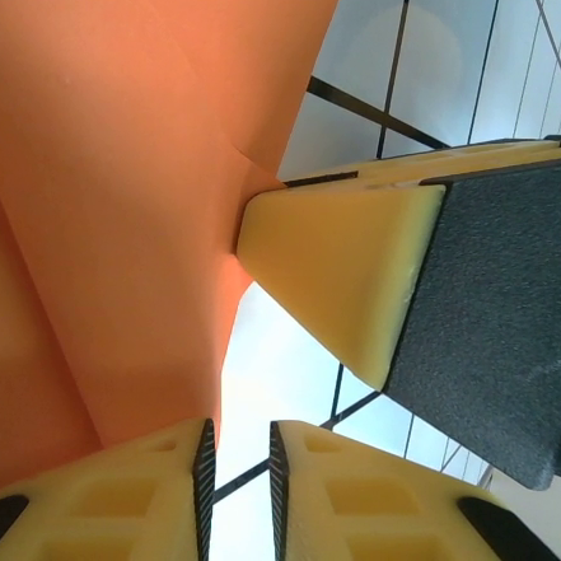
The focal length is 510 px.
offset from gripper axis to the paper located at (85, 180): 2.1 cm left / 5.2 cm up.
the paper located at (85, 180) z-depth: 6.7 cm.
